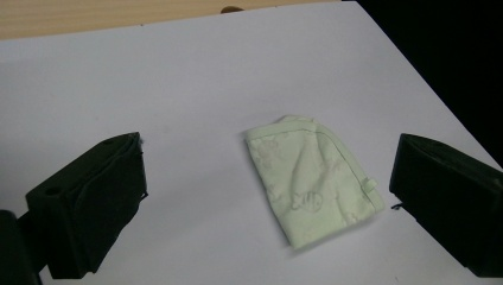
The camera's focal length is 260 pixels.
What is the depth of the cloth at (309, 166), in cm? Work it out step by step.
Real size ≈ 13.0 cm
Opposite edges: (285, 116), (340, 231)
Size in the image = √((340 − 285)² + (231 − 116)²) = 127 px
Depth = focal length × real size / size in the image = 260 × 13.0 / 127 = 26.6 cm
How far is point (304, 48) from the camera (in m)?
0.37
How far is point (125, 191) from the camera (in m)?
0.08
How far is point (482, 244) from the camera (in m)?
0.06
